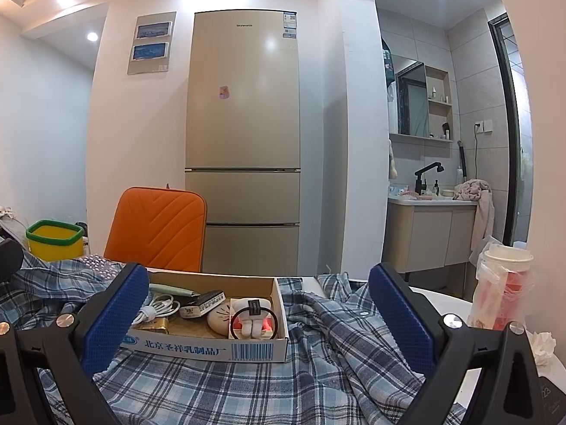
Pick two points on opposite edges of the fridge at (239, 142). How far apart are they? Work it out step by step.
True span ≈ 51.1 cm
Endpoints: (186, 142), (299, 142)
Span in pixels = 299 - 186 = 113 px
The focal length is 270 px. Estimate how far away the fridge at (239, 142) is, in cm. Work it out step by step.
Depth = focal length × true span / span in pixels = 270 × 51.1 / 113 = 122.1 cm
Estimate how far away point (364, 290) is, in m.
0.43
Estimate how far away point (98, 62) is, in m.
1.61
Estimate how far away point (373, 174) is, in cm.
126.5
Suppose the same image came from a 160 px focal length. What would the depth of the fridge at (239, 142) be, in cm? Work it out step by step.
Depth = focal length × true span / span in pixels = 160 × 51.1 / 113 = 72.4 cm
